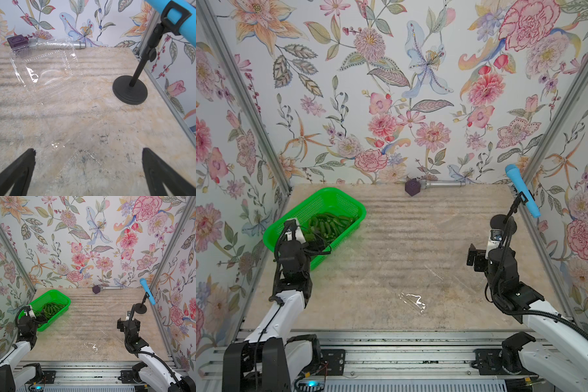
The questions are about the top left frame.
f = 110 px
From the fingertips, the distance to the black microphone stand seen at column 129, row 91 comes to 0.300 m.
